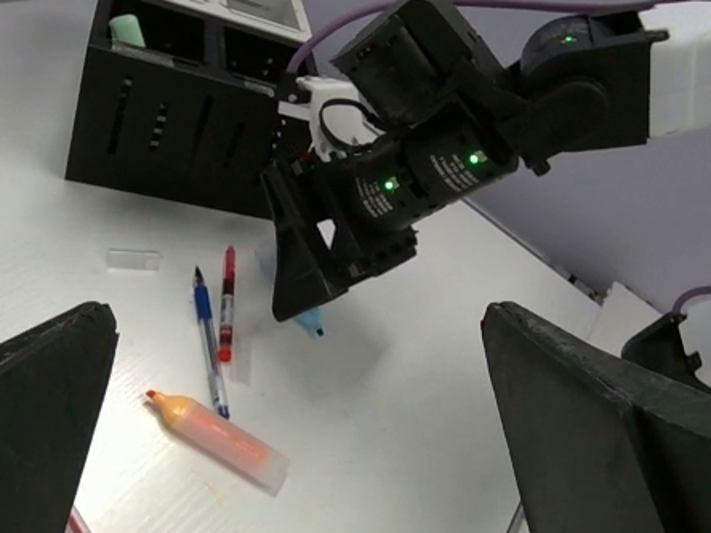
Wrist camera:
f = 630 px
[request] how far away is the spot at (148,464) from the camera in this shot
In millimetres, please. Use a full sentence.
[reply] The estimated depth of the spot at (148,464) from the camera is 378 millimetres.
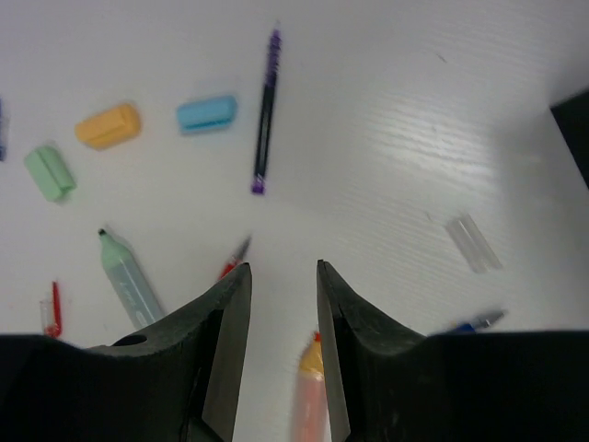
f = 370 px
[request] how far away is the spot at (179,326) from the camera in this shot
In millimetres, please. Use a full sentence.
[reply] The estimated depth of the spot at (179,326) from the camera is 84 millimetres.
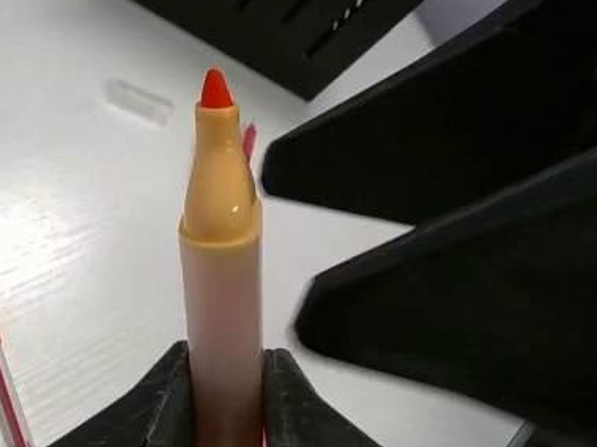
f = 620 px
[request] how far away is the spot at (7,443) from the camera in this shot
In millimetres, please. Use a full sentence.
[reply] The estimated depth of the spot at (7,443) from the camera is 253 millimetres.
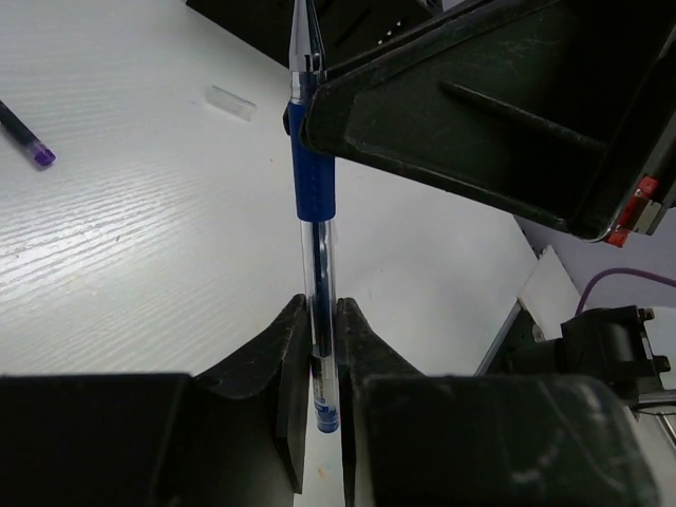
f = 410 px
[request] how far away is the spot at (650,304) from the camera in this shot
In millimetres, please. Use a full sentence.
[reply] The estimated depth of the spot at (650,304) from the camera is 629 millimetres.
